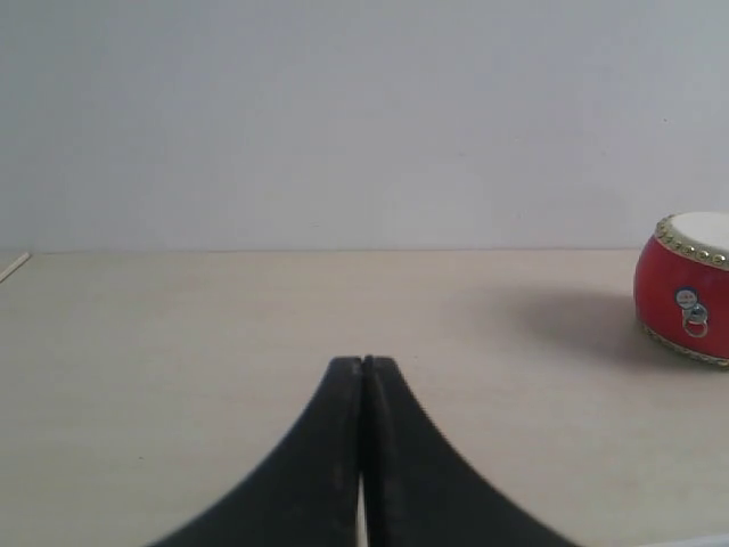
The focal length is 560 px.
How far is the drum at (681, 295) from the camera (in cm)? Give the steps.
Real size ≈ 12.6 cm
Endpoints: (681, 214), (681, 352)
Size in pixels = 352 - 214 = 138 px
Depth = focal length · real size / size in pixels = 560 · 12.6 / 138 = 51.1 cm
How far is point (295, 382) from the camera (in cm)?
46.1
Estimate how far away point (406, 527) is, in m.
0.06
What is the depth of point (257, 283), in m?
0.62
